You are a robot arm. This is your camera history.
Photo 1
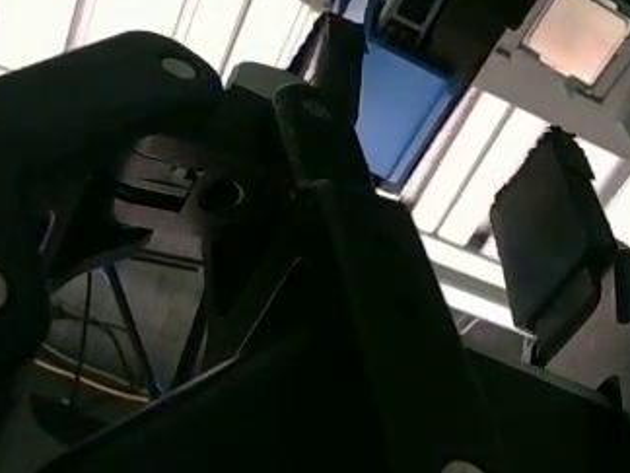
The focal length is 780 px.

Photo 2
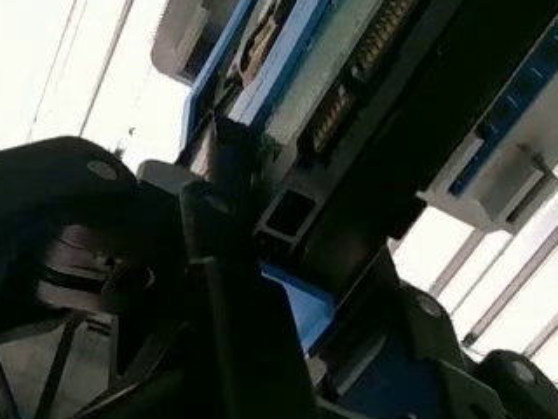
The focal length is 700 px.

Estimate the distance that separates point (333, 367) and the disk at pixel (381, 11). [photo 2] about 2.6 inches
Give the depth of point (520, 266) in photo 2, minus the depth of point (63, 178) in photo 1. 12.6 inches
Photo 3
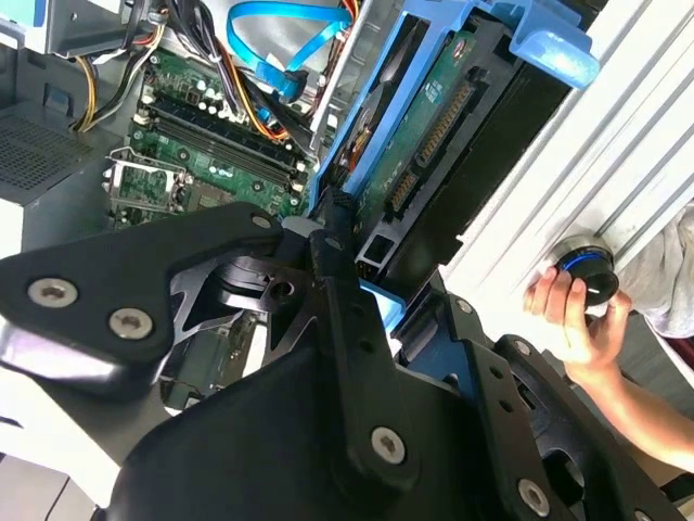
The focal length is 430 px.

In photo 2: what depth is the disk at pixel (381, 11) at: about 4.3 inches
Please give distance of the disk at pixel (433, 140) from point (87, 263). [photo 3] about 3.3 inches
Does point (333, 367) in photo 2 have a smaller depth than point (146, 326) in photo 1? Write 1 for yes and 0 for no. 1
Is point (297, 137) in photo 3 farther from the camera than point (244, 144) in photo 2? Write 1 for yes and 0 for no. 1
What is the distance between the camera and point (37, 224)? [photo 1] about 3.2 inches
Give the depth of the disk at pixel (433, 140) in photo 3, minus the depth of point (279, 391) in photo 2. 1.3 inches
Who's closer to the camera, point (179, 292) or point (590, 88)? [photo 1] point (590, 88)
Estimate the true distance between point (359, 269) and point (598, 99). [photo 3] about 15.0 inches
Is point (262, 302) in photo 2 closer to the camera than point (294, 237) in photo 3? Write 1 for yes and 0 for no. 1
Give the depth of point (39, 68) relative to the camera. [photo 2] about 13.2 inches
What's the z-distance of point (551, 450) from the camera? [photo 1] about 3.3 inches
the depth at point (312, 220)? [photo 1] about 3.5 inches
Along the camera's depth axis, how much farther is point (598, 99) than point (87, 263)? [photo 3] about 12.6 inches
